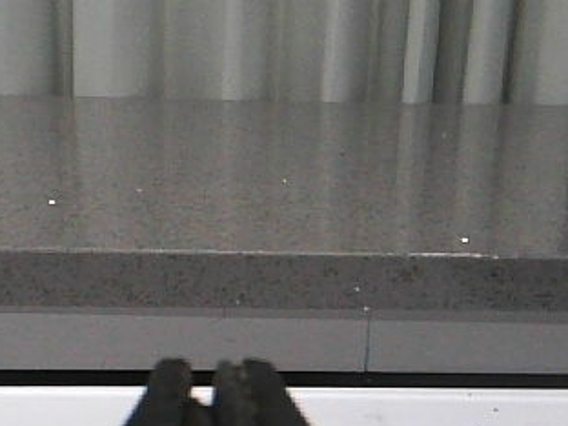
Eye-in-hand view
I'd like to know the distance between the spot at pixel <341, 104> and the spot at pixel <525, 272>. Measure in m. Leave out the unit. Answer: 0.604
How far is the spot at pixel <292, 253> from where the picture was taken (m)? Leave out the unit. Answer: 0.577
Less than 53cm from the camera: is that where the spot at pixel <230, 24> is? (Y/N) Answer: N
